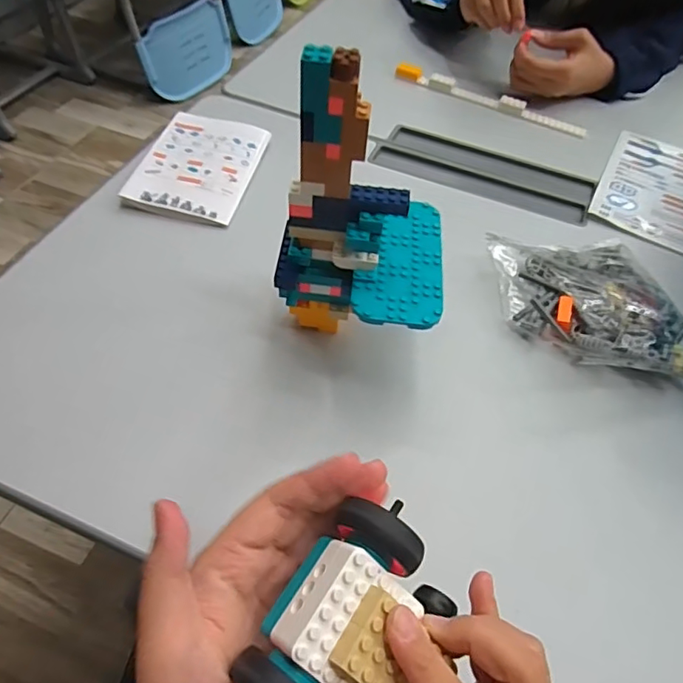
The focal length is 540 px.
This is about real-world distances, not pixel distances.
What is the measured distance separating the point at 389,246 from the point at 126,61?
66.77 inches

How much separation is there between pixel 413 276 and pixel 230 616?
24.7 cm

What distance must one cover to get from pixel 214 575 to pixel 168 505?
0.123 feet

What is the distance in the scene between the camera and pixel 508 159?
0.632 meters

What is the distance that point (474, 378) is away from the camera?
0.433 meters

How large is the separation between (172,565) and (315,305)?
0.252 metres

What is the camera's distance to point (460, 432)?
41.1 cm

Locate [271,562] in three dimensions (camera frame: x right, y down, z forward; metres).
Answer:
(-0.031, 0.098, 0.239)

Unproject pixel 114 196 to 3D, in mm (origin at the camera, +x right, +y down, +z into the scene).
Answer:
(-217, -138, 513)

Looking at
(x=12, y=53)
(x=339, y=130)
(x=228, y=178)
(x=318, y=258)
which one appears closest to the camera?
(x=339, y=130)

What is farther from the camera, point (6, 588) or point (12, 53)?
point (12, 53)

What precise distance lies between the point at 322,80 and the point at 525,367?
27.3cm

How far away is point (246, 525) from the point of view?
232 mm

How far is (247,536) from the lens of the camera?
0.755 ft

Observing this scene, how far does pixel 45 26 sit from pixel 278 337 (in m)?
1.730

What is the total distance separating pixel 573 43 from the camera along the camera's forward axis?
2.088 feet

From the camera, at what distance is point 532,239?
511 mm

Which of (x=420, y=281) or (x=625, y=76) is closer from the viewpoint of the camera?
(x=420, y=281)

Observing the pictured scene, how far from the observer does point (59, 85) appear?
1.561 meters

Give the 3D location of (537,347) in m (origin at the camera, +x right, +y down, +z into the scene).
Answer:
(0.166, 0.005, 0.455)

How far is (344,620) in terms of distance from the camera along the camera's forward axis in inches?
8.44

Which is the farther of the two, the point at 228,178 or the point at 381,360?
the point at 228,178

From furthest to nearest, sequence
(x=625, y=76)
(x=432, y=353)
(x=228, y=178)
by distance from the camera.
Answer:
(x=625, y=76) → (x=228, y=178) → (x=432, y=353)
